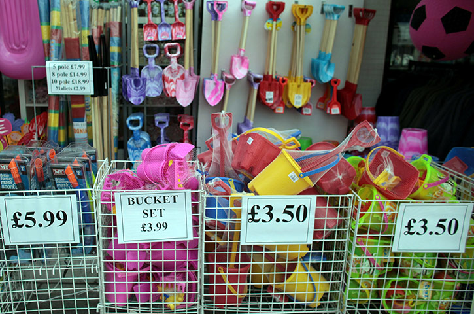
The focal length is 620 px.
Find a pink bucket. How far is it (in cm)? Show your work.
Location: (227, 278)
Edge pixels: (225, 248), (229, 305)
Size in the image = √((229 − 225)² + (305 − 248)²) = 57 px
True size ≈ 16.1 cm
Depth = focal length × true size ÷ size in the image = 620 × 16.1 ÷ 57 = 175.1 cm
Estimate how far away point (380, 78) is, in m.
3.538
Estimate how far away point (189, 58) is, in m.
3.047
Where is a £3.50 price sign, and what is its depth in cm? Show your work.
Location: (432, 227)
Edge pixels: (395, 232), (469, 222)
Size in the image = √((469 − 395)² + (232 − 222)²) = 75 px
True size ≈ 21.0 cm
Depth = focal length × true size ÷ size in the image = 620 × 21.0 ÷ 75 = 173.6 cm
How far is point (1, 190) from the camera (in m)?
1.674
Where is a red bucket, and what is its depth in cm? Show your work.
Location: (391, 176)
Edge pixels: (367, 158), (413, 189)
Size in the image = √((413 − 367)² + (189 − 158)²) = 55 px
True size ≈ 16.2 cm
Depth = focal length × true size ÷ size in the image = 620 × 16.2 ÷ 55 = 182.6 cm
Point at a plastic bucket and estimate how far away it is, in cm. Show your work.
Location: (280, 178)
Edge pixels: (248, 184), (308, 176)
Size in the image = √((308 − 248)² + (184 − 176)²) = 61 px
True size ≈ 16.4 cm
Depth = focal length × true size ÷ size in the image = 620 × 16.4 ÷ 61 = 166.7 cm
